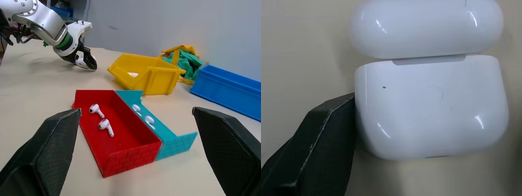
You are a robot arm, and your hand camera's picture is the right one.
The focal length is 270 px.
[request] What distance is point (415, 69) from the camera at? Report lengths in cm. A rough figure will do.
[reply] 9 cm
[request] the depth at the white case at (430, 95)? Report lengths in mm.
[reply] 87 mm
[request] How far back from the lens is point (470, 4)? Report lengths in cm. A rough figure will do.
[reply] 8 cm
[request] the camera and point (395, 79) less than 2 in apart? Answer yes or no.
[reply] No
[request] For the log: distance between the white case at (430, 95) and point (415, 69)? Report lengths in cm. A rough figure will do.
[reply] 1 cm
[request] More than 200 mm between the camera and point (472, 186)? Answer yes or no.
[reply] No
